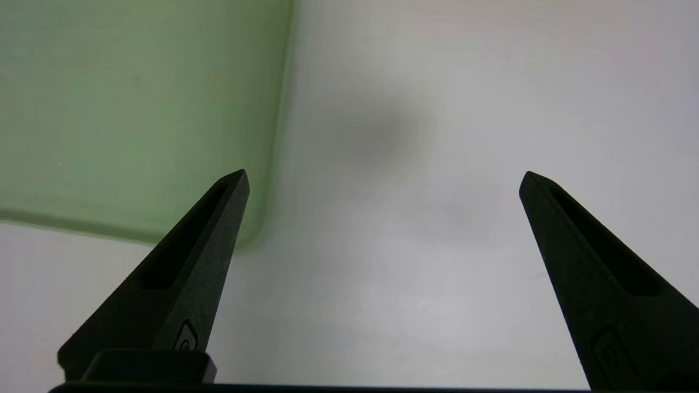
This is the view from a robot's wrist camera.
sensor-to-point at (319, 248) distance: 25.8 cm.
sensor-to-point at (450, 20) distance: 24.4 cm.
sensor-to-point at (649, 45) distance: 24.3 cm.
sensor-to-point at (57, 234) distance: 26.2 cm.
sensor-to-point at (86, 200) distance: 25.8 cm.
